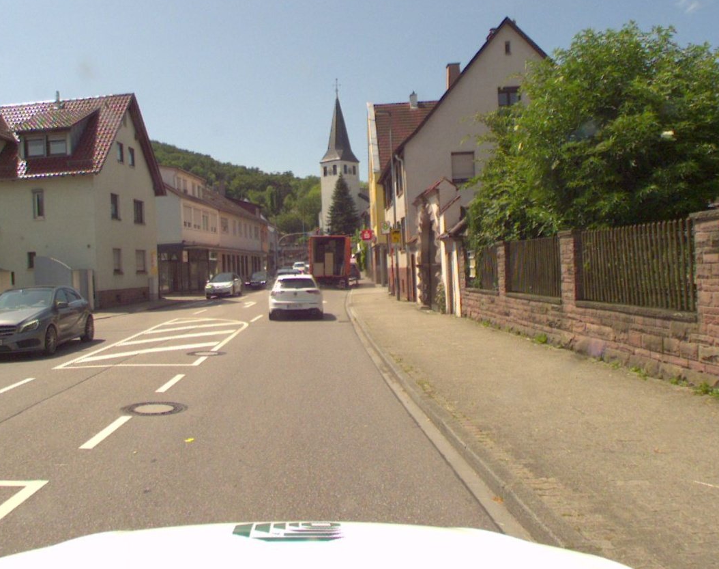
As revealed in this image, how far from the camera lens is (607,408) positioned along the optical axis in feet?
22.1

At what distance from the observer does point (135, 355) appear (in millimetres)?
12171

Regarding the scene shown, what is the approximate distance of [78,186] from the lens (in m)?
31.6

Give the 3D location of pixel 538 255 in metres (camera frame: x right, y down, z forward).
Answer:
(3.12, -0.54, 12.45)

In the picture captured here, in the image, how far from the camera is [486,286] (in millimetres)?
16279

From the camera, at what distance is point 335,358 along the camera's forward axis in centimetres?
1171

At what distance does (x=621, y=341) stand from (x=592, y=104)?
13.2ft

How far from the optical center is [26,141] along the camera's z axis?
32.3 meters

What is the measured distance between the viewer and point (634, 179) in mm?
11375

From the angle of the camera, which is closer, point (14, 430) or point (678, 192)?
point (14, 430)

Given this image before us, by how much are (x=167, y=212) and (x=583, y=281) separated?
129 ft

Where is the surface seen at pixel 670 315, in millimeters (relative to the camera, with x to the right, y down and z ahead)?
(3389, 330, 7909)

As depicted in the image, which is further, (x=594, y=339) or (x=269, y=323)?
(x=269, y=323)

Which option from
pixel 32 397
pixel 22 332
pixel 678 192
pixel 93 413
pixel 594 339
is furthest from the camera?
pixel 22 332

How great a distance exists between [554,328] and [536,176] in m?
2.82

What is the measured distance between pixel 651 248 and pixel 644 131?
2894 mm

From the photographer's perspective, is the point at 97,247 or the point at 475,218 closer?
the point at 475,218

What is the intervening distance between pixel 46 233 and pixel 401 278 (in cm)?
1790

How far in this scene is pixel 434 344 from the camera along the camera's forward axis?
1250 centimetres

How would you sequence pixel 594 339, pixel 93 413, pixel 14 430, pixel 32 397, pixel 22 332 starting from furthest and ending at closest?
pixel 22 332, pixel 594 339, pixel 32 397, pixel 93 413, pixel 14 430

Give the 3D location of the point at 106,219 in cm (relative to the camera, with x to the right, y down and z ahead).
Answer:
(-1334, -336, 3300)

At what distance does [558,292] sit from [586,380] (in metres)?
3.58

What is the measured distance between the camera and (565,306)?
10874 mm
